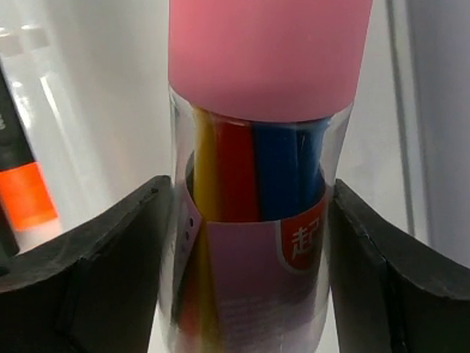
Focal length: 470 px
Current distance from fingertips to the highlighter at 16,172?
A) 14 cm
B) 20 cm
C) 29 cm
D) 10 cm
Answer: A) 14 cm
